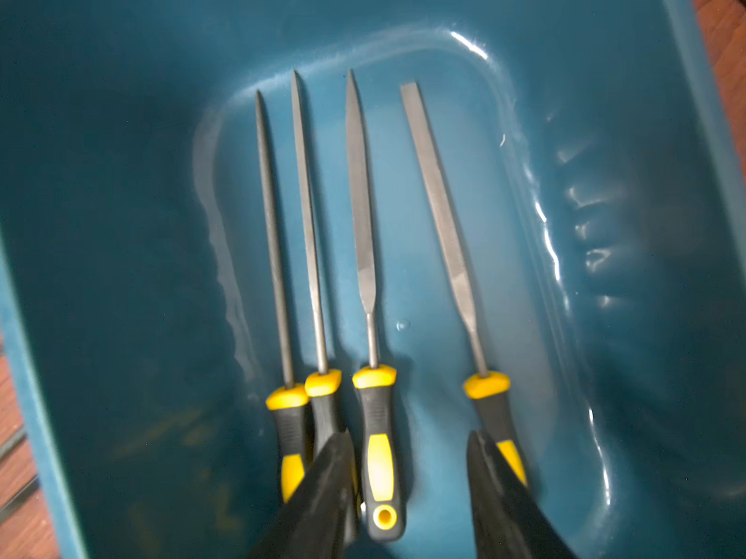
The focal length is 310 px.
1. Lateral shift needed to align the end effector with the blue storage box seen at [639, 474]? Use a full sentence.
Seen from the wrist camera, the blue storage box is offset from the fingertips by 83 mm right.
2. What vertical jog, in the gripper's frame, puts the fingertips in line with the blue storage box? Use a full sentence.
Seen from the wrist camera, the blue storage box sits off the gripper axis vertically, at 26 mm down.
